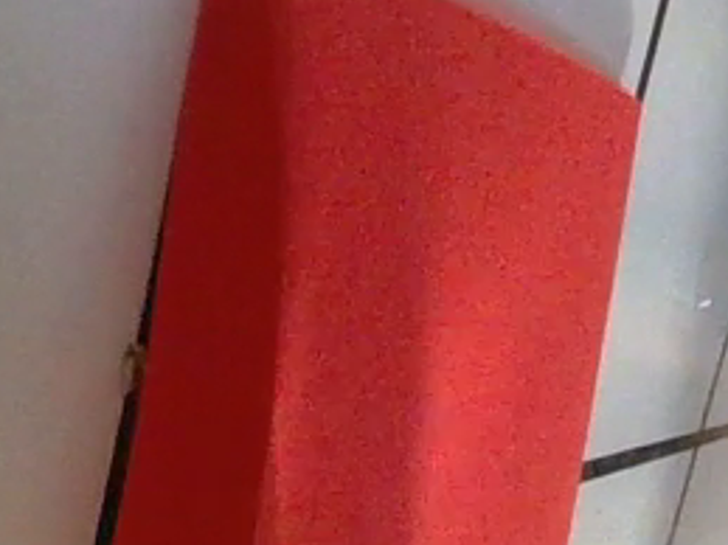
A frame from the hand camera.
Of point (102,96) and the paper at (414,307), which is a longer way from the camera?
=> The paper at (414,307)
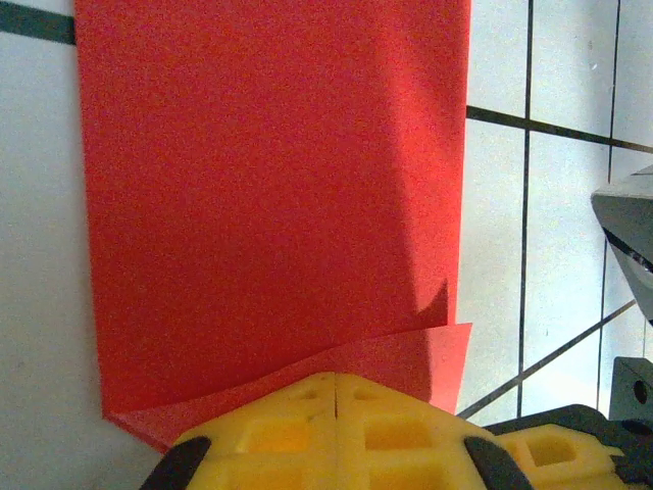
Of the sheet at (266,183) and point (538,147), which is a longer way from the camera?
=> Point (538,147)
